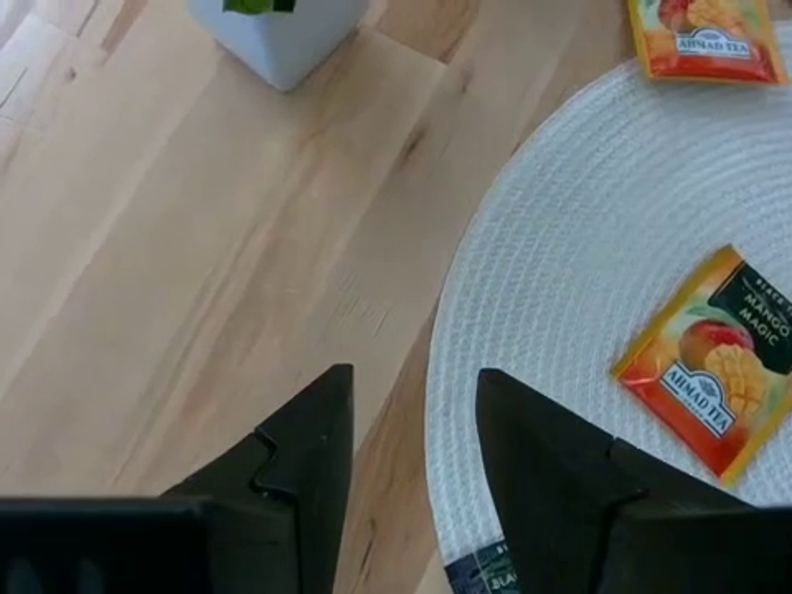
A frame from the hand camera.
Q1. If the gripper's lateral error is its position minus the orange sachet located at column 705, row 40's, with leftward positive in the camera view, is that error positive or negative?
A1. positive

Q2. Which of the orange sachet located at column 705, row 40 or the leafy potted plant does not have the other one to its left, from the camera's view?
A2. the leafy potted plant

